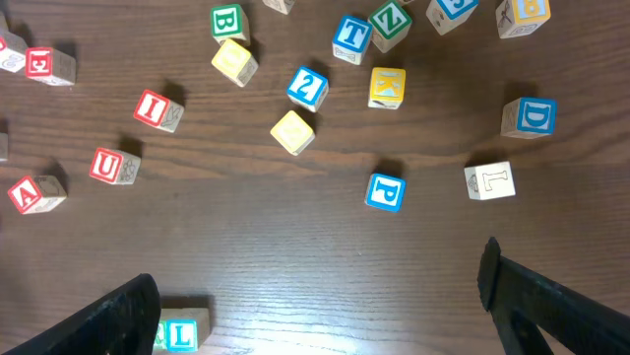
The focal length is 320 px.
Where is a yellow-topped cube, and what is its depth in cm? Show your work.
Location: (234, 62)
Edge pixels: (219, 50), (252, 74)
Apparent size = √((252 − 219)² + (74 − 50)²) = 41 px
Real size ≈ 3.9 cm
Distance = focal length × real size / apparent size = 320 × 3.9 / 41 = 30.4 cm
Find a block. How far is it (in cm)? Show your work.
Location: (37, 193)
Edge pixels: (26, 177), (49, 211)
Apparent size = √((49 − 26)² + (211 − 177)²) = 41 px
Real size ≈ 4.3 cm
Distance = focal length × real size / apparent size = 320 × 4.3 / 41 = 33.6 cm
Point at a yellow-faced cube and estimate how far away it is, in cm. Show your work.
Location: (291, 132)
Edge pixels: (280, 120), (306, 146)
Apparent size = √((306 − 280)² + (146 − 120)²) = 37 px
Real size ≈ 3.5 cm
Distance = focal length × real size / apparent size = 320 × 3.5 / 37 = 30.3 cm
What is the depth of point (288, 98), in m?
0.333
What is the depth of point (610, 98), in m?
0.304
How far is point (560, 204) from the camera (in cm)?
30.4
